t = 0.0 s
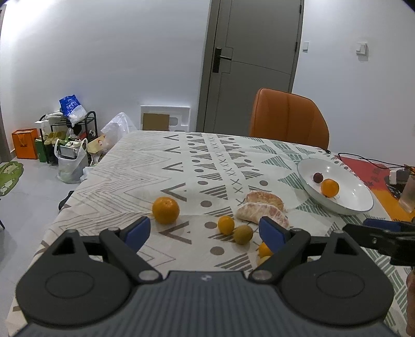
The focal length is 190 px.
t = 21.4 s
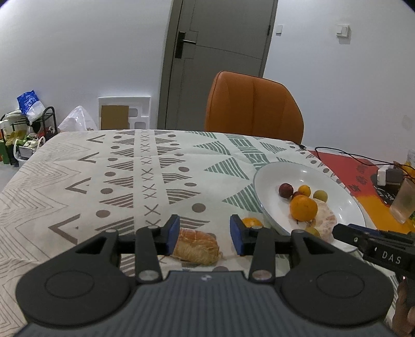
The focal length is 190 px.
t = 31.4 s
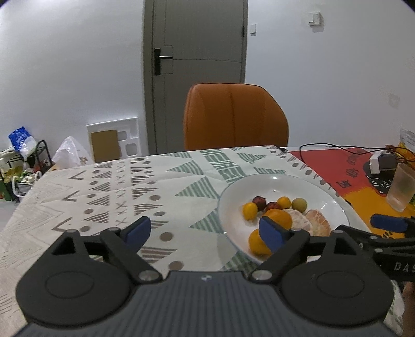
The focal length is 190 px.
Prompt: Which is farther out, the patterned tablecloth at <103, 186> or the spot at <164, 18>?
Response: the spot at <164, 18>

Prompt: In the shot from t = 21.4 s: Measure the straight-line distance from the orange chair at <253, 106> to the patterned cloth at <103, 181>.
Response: about 0.680 meters

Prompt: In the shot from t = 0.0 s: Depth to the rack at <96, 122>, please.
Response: about 1.635 meters

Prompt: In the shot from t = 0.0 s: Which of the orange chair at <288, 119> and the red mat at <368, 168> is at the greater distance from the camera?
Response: the orange chair

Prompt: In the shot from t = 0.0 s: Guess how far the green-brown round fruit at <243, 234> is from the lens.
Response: about 0.247 meters

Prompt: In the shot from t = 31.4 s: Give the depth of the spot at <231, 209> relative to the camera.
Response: about 0.284 meters

